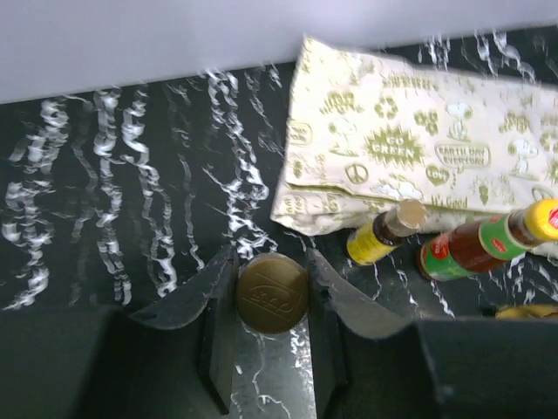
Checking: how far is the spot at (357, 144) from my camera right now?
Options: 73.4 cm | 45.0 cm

45.0 cm

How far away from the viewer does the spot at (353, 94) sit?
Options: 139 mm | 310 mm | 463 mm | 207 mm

463 mm

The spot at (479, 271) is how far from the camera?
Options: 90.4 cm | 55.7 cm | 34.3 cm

34.3 cm

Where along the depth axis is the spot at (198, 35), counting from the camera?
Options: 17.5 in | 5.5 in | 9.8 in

17.5 in

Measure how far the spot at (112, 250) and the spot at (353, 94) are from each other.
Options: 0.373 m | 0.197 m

0.373 m

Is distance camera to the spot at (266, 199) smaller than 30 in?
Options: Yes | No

Yes

